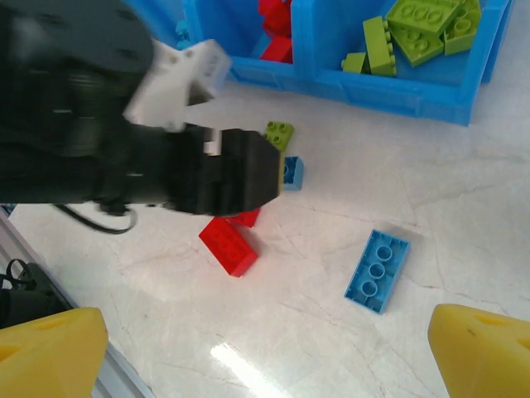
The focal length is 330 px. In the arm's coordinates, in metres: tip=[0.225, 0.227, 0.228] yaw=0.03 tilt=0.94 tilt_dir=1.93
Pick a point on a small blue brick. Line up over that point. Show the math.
Small blue brick: pixel (378, 271)
Where the gripper would land: (371, 334)
Error right in the picture ~ 0.014 m
Error up in the picture ~ 0.049 m
Picture right, in the arm's axes = (cos(yaw), sin(yaw)) = (cos(0.03), sin(0.03)) = (1.000, 0.030)
Picture up, in the arm's axes = (-sin(yaw), cos(yaw)) = (-0.030, 1.000)
Move = error right * picture right + error up * picture up = 0.014 * (1.000, 0.030) + 0.049 * (-0.030, 1.000) = (0.013, 0.049) m
Target = tip + move = (0.225, 0.227) + (0.013, 0.049) = (0.238, 0.276) m
Distance to move = sqrt(0.013**2 + 0.049**2) = 0.051 m
Lined up before moving (within 0.02 m)? 0.051 >= 0.02, so no
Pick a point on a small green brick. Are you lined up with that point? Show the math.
Small green brick: pixel (459, 35)
Where the gripper would land: (371, 334)
Error right in the picture ~ 0.122 m
Error up in the picture ~ 0.260 m
Picture right, in the arm's axes = (cos(yaw), sin(yaw)) = (cos(0.03), sin(0.03)) = (1.000, 0.030)
Picture up, in the arm's axes = (-sin(yaw), cos(yaw)) = (-0.030, 1.000)
Move = error right * picture right + error up * picture up = 0.122 * (1.000, 0.030) + 0.260 * (-0.030, 1.000) = (0.114, 0.264) m
Target = tip + move = (0.225, 0.227) + (0.114, 0.264) = (0.339, 0.491) m
Distance to move = sqrt(0.114**2 + 0.264**2) = 0.288 m
Lined up (within 0.02 m)? 0.288 >= 0.02, so no
